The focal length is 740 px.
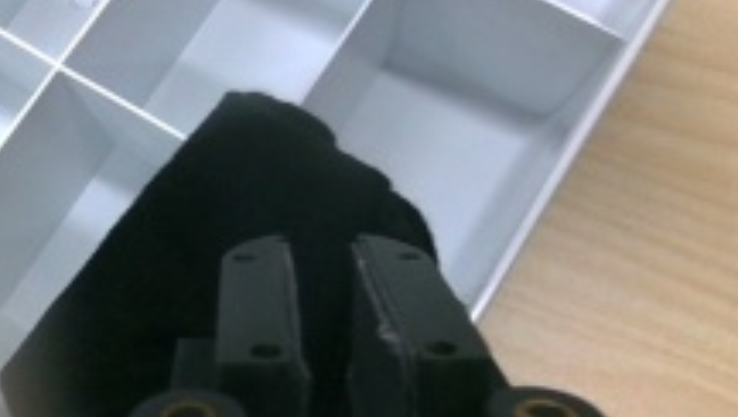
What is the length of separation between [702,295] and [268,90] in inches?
5.89

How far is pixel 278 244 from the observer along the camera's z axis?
0.11 meters

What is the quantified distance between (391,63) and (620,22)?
7.3 cm

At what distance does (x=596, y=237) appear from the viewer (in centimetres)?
24.3

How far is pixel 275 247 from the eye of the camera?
0.10m

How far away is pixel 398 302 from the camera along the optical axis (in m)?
0.09

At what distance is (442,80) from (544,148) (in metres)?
0.05

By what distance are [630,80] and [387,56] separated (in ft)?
0.26

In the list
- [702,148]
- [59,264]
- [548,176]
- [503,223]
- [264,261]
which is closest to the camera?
[264,261]

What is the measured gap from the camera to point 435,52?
252mm

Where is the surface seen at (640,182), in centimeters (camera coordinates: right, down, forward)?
(8.4, -0.7, 24.9)

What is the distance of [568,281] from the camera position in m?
0.24

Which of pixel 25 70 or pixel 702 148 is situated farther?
pixel 702 148

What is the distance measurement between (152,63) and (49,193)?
0.06 meters

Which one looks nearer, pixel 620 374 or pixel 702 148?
pixel 620 374

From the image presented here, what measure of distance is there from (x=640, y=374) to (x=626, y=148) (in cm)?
7.1

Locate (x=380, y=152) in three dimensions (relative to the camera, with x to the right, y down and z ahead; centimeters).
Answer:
(0.3, -1.8, 24.8)

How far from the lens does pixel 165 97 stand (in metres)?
0.25

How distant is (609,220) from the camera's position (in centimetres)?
24.5

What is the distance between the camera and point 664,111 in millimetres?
256

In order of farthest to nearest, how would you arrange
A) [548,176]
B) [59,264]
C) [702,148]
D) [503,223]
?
[702,148], [59,264], [503,223], [548,176]

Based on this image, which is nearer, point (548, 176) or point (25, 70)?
point (548, 176)

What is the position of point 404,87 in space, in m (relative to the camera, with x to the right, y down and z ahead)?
(0.011, -0.040, 0.255)
